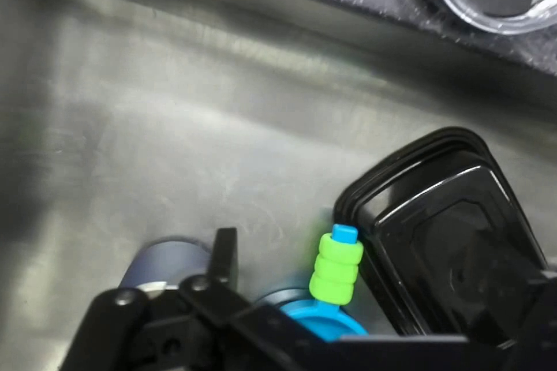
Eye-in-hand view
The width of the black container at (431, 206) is 137mm.
